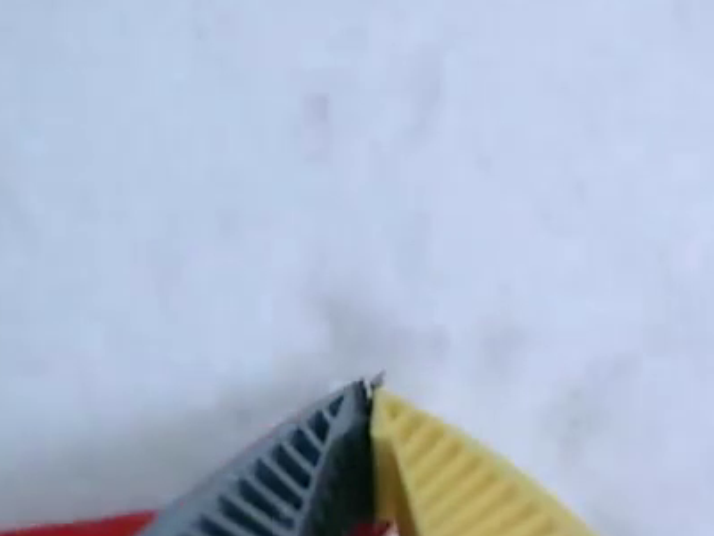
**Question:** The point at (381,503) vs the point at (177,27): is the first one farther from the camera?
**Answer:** Nope

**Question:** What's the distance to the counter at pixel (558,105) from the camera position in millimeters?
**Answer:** About 147 mm

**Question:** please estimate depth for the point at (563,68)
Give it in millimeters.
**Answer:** About 149 mm

